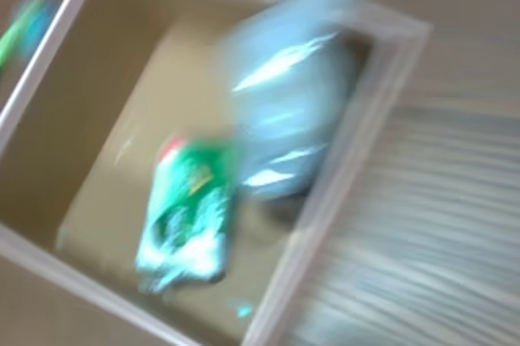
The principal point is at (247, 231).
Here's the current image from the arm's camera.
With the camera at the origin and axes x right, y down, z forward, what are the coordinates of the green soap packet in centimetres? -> (-4.2, 1.5, 33.4)
